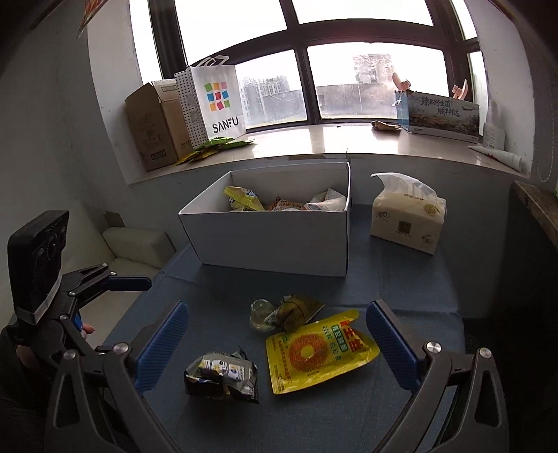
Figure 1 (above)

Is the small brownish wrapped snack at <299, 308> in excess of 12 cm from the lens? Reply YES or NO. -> YES.
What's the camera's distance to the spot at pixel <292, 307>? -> The spot at pixel <292, 307> lies at roughly 25.9 cm from the camera.
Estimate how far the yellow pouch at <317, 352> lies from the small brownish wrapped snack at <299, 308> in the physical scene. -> In the real scene, the small brownish wrapped snack at <299, 308> and the yellow pouch at <317, 352> are separated by 6.4 cm, point to point.
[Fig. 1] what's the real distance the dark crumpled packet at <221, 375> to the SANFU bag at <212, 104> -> The real-world distance between the dark crumpled packet at <221, 375> and the SANFU bag at <212, 104> is approximately 98.2 cm.
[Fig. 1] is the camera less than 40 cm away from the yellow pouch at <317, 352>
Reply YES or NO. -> YES.
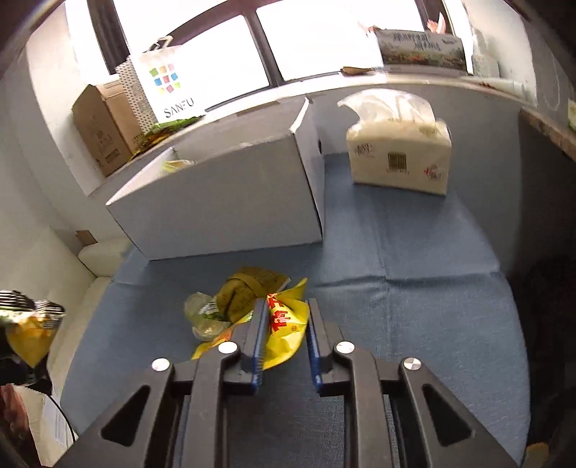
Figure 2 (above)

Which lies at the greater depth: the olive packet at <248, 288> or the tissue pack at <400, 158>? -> Between the olive packet at <248, 288> and the tissue pack at <400, 158>, the greater distance from the camera belongs to the tissue pack.
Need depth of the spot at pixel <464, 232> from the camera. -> The z-distance from the camera to the spot at pixel <464, 232> is 17.9 cm.
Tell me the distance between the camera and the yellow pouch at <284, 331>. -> Measured from the camera, the yellow pouch at <284, 331> is 10.2 cm away.
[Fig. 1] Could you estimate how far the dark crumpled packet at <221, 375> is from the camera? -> The estimated depth of the dark crumpled packet at <221, 375> from the camera is 17.5 cm.
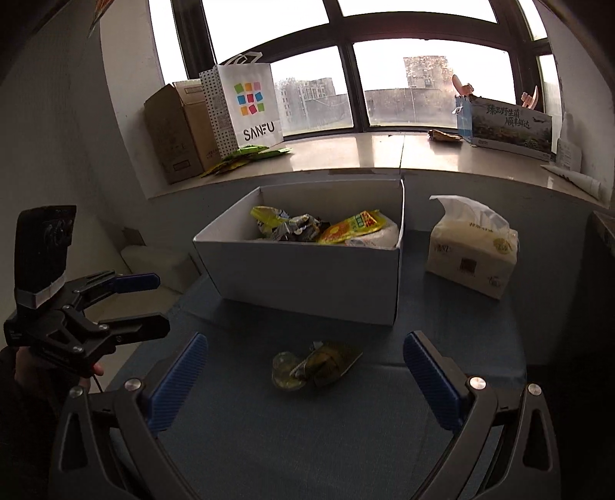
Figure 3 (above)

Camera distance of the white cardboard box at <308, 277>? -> The image puts the white cardboard box at <308, 277> at a depth of 28.3 cm.
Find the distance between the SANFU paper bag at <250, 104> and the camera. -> From the look of it, the SANFU paper bag at <250, 104> is 76.2 cm from the camera.
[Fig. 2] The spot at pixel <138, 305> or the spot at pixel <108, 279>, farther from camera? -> Between the spot at pixel <138, 305> and the spot at pixel <108, 279>, the object deeper in the scene is the spot at pixel <108, 279>.
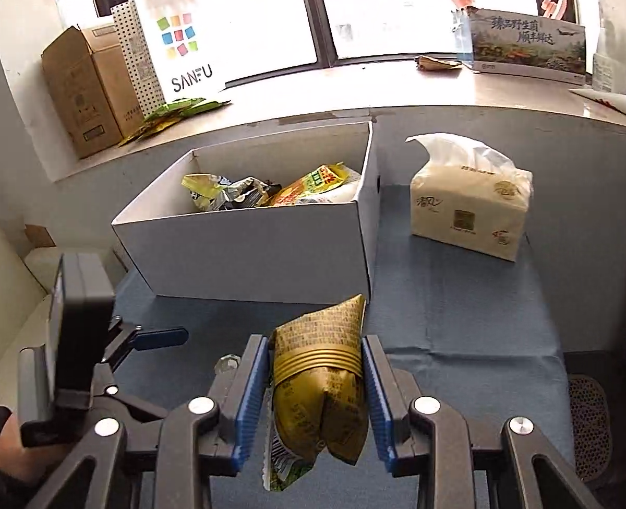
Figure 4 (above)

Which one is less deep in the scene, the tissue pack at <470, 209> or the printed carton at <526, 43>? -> The tissue pack at <470, 209> and the printed carton at <526, 43> differ in depth, and the closer of them is the tissue pack.
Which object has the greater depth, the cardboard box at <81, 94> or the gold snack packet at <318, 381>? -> Of the cardboard box at <81, 94> and the gold snack packet at <318, 381>, the one sitting further away is the cardboard box.
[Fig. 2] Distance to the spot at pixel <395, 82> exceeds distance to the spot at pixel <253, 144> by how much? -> The spot at pixel <395, 82> is more remote from the camera than the spot at pixel <253, 144> by 10.2 cm.
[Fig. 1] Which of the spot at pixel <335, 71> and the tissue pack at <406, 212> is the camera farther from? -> Looking at the spot at pixel <335, 71> and the tissue pack at <406, 212>, the one further back is the spot at pixel <335, 71>.
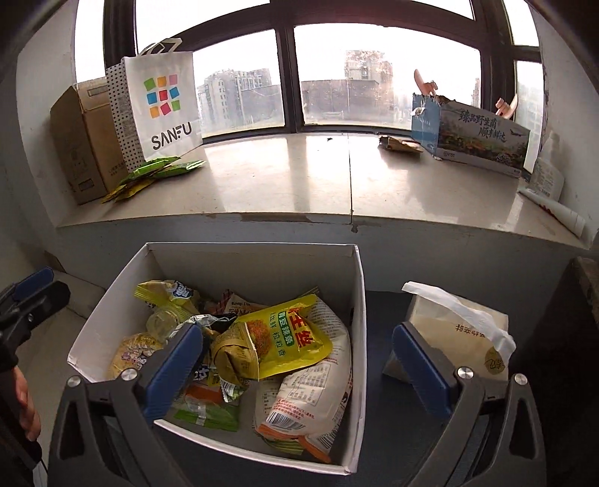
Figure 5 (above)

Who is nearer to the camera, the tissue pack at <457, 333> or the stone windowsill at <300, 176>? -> Out of the tissue pack at <457, 333> and the stone windowsill at <300, 176>, closest to the camera is the tissue pack.
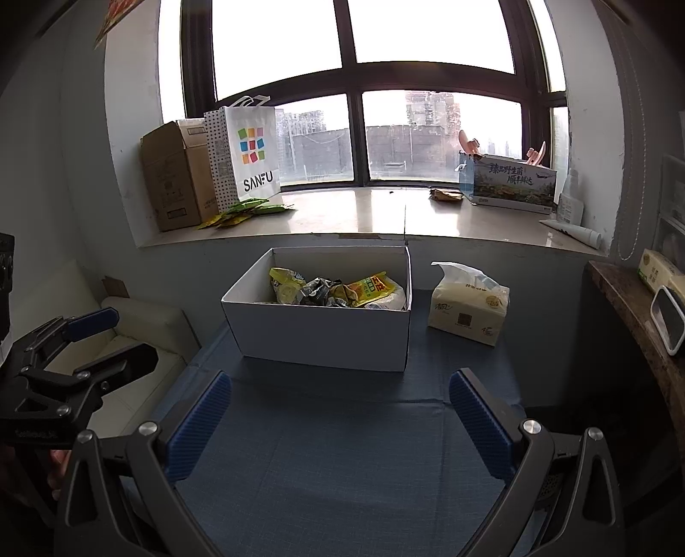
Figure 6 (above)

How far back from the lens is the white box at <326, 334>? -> Measured from the camera, the white box at <326, 334> is 37.9 cm away.
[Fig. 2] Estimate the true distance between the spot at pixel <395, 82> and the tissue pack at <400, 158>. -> Straight-line distance, the spot at pixel <395, 82> to the tissue pack at <400, 158>: 19.4 cm.
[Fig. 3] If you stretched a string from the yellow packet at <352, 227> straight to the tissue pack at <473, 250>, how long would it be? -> The Euclidean distance from the yellow packet at <352, 227> to the tissue pack at <473, 250> measures 18.1 cm.
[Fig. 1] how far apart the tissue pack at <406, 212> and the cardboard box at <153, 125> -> From the tissue pack at <406, 212> to the cardboard box at <153, 125> it is 95.0 cm.
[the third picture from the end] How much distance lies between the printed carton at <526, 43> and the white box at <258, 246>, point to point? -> The vector from the printed carton at <526, 43> to the white box at <258, 246> has a length of 72.2 cm.
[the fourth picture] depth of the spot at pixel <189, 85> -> The distance between the lens and the spot at pixel <189, 85> is 81.9 cm.
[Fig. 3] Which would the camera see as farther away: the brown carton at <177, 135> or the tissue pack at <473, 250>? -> Comparing how far the brown carton at <177, 135> and the tissue pack at <473, 250> are from the camera, the farther is the brown carton.
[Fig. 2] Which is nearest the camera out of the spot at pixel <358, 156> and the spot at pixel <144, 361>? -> Of the spot at pixel <358, 156> and the spot at pixel <144, 361>, the shallower in depth is the spot at pixel <144, 361>.
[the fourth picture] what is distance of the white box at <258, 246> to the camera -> The distance from the camera to the white box at <258, 246> is 29.7 cm.
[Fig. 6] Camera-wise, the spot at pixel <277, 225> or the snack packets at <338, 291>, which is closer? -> Measured from the camera, the closer of the spot at pixel <277, 225> and the snack packets at <338, 291> is the snack packets at <338, 291>.
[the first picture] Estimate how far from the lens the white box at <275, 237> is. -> The depth of the white box at <275, 237> is 32.1 cm.
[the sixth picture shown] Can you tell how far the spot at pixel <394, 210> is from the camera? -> The estimated depth of the spot at pixel <394, 210> from the camera is 67.6 cm.
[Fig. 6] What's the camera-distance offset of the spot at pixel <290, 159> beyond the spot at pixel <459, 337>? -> Depth-wise, the spot at pixel <290, 159> exceeds the spot at pixel <459, 337> by 60.5 cm.
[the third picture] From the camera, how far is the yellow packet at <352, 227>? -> The yellow packet at <352, 227> is at a depth of 34.3 cm.
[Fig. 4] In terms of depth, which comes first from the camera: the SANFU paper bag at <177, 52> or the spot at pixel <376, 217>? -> From the camera's viewpoint, the closer of the SANFU paper bag at <177, 52> and the spot at pixel <376, 217> is the spot at pixel <376, 217>.
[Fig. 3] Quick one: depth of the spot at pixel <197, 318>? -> The distance between the lens and the spot at pixel <197, 318> is 37.1 cm.
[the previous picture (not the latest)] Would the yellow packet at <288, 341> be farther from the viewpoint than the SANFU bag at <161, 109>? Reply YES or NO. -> NO.
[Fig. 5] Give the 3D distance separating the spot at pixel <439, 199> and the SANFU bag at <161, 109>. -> Taking depth into account, the spot at pixel <439, 199> and the SANFU bag at <161, 109> are 78.7 cm apart.
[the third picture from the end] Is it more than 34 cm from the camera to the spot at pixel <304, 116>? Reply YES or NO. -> YES.
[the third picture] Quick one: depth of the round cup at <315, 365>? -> Measured from the camera, the round cup at <315, 365> is 22.9 cm away.
